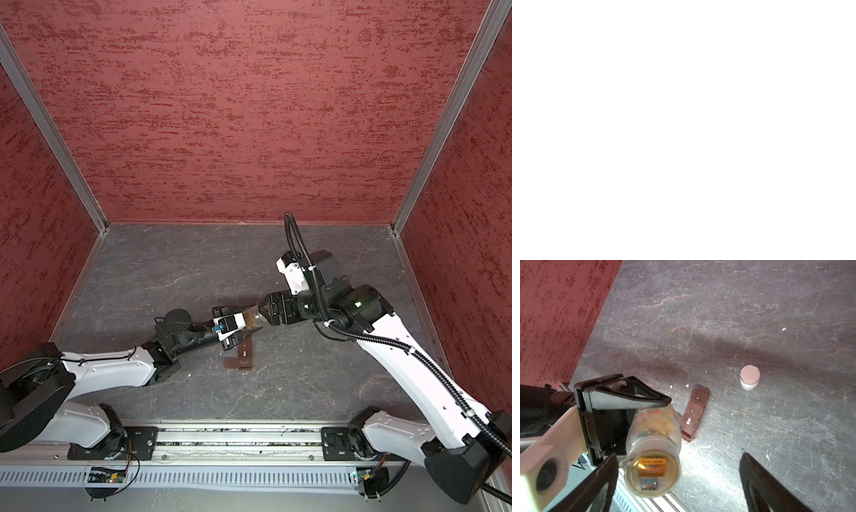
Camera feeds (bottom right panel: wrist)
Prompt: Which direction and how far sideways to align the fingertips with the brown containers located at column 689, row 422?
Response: right by 3.2 cm

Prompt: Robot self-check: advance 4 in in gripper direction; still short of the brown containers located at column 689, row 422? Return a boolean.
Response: true

